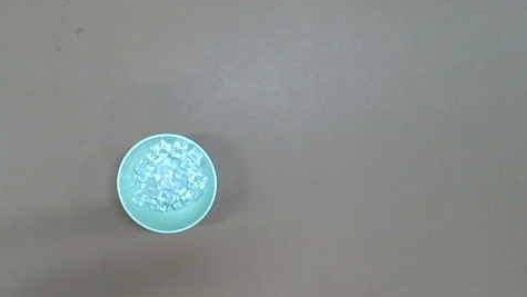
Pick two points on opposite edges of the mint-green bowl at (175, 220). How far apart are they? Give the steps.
Actual span ≈ 13.6 cm
Edges: (132, 148), (202, 219)
Apparent span = √((202 − 132)² + (219 − 148)²) = 100 px
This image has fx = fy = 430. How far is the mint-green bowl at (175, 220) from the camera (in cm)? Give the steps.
Distance = focal length × actual span / apparent span = 430 × 13.6 / 100 = 58.5 cm
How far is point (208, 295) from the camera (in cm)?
65.2
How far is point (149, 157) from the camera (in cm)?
59.8
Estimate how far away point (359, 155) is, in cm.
62.0
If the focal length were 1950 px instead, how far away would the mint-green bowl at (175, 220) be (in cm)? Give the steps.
Distance = focal length × actual span / apparent span = 1950 × 13.6 / 100 = 265.2 cm
